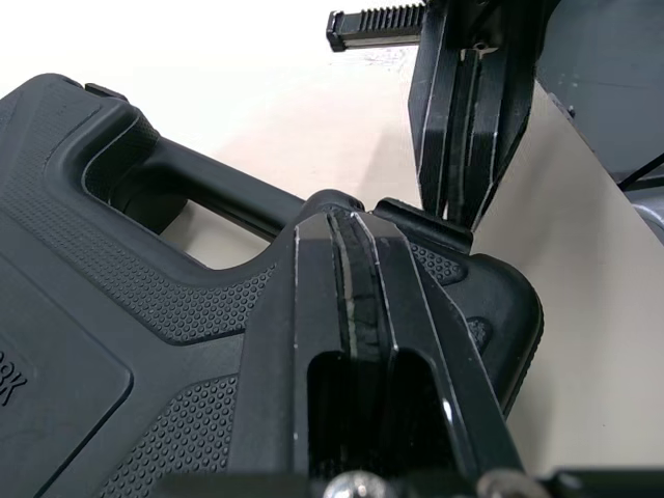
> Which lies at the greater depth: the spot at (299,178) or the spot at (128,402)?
the spot at (299,178)
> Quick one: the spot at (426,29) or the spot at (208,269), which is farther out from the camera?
the spot at (426,29)
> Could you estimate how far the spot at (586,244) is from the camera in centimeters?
about 16.3cm
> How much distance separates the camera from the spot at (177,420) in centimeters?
about 9.0cm
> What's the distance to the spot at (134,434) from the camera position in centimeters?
about 9.1cm
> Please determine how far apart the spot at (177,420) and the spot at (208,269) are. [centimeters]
about 4.1cm
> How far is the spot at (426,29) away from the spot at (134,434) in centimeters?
about 14.6cm
